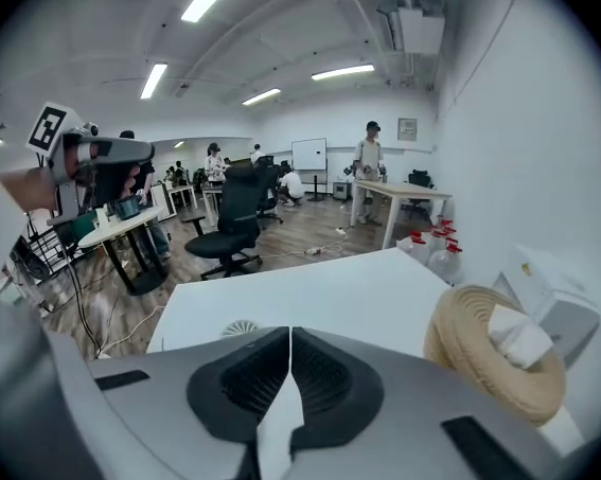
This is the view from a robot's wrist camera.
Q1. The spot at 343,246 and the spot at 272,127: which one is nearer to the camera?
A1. the spot at 343,246

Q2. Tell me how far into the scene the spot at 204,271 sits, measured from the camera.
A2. 1.70 m

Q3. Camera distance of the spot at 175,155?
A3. 4.90 m

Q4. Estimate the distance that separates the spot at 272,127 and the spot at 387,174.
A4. 4.06 m

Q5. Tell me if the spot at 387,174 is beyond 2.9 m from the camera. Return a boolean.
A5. true

